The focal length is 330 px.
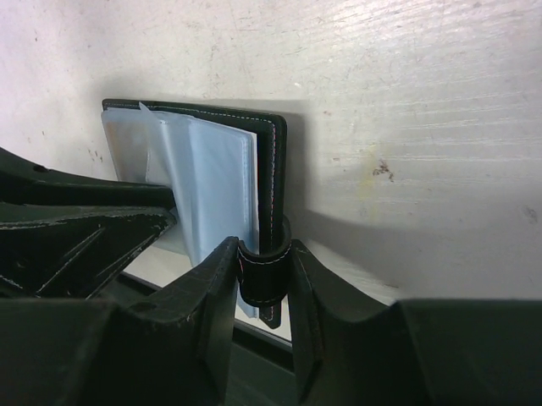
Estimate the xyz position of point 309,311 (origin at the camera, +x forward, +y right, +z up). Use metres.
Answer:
(0.071, 0.009, -0.024)

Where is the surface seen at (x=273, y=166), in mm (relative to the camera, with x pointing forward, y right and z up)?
(141, 2, 15)

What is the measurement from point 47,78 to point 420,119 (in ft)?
0.992

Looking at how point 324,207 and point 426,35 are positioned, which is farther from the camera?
point 324,207

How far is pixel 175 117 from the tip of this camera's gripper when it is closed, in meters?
0.080

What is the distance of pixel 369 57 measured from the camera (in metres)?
0.111

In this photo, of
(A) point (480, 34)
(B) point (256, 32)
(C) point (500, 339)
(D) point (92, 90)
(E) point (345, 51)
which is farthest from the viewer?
(D) point (92, 90)

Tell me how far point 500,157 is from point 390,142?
3.3 centimetres

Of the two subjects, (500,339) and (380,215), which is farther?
(380,215)

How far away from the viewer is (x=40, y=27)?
253mm

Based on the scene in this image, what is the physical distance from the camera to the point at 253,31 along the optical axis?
0.445 ft

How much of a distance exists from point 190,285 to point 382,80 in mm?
89

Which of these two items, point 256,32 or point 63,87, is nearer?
point 256,32

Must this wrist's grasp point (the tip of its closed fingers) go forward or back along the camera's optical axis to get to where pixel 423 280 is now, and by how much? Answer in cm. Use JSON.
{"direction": "back", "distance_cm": 2.2}

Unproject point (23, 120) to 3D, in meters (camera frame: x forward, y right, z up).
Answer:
(0.354, -0.264, 0.088)

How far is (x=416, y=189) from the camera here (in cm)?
11.7

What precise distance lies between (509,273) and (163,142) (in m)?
0.166

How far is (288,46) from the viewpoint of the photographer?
0.128m

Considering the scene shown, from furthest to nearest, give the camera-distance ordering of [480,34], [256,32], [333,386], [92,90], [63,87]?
[63,87], [92,90], [256,32], [480,34], [333,386]

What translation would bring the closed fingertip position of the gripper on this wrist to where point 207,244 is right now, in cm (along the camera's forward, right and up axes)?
(4.2, -3.3, -0.5)

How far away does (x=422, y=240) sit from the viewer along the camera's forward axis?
0.122 meters

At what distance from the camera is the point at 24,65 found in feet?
0.980

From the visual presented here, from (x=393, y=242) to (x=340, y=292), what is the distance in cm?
5.6

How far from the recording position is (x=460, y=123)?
0.101 metres

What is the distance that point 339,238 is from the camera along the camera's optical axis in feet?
0.480

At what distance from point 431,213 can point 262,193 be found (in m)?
0.068

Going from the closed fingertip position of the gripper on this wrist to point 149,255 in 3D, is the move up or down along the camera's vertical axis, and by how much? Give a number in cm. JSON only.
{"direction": "down", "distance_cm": 2.5}
